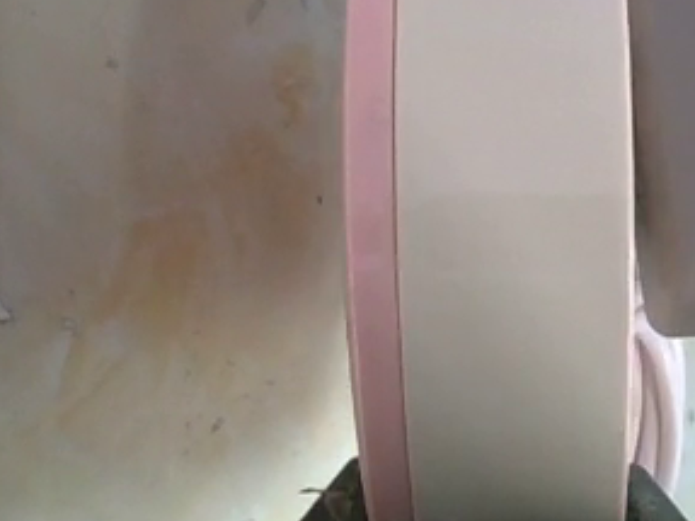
Question: Camera-to-surface at x=332, y=52 range, in inches? A rough figure will do.
Answer: approx. 8 in

Question: depth of the surface at x=18, y=119
(Unit: inches) A rough figure will do.
Answer: approx. 6 in

Question: What's the camera's distance to the surface at x=391, y=165, in inches? A rough figure will do.
Answer: approx. 4 in

Question: Estimate depth: the surface at x=490, y=224. (Unit: inches) A rough figure will do.
Answer: approx. 4 in

Question: the surface at x=359, y=216 or the surface at x=88, y=379 nearer to camera
Answer: the surface at x=359, y=216

Question: Work out how far the surface at x=359, y=216 is from the surface at x=332, y=52. (Unit: inches) A rough figure will do.
Answer: approx. 4 in

Question: If I'm looking through this camera, how far away is the surface at x=59, y=149, in inches? A rough figure will do.
Answer: approx. 6 in

Question: Give an estimate of the distance between the surface at x=391, y=165 and the surface at x=59, y=149. (Unit: inches) A rough figure will do.
Answer: approx. 3 in

